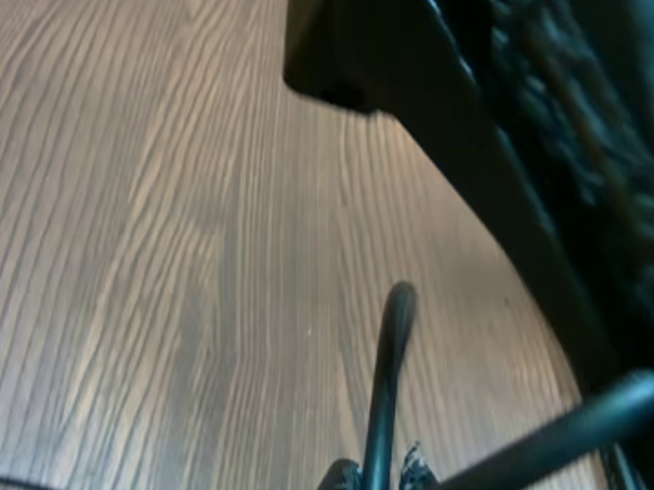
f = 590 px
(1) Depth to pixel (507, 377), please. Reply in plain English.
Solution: Depth: 44.5 cm.
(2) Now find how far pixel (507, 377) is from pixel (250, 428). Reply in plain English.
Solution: They're about 20.2 cm apart.
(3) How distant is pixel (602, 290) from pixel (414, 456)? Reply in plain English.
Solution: Roughly 33.6 cm.
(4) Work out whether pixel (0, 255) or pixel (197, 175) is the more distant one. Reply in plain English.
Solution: pixel (197, 175)
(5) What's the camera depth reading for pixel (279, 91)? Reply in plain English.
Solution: I'd say 59.7 cm.
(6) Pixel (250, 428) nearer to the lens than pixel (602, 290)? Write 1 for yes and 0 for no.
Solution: 0
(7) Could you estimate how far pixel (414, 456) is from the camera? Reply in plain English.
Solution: I'd estimate 36.1 cm.
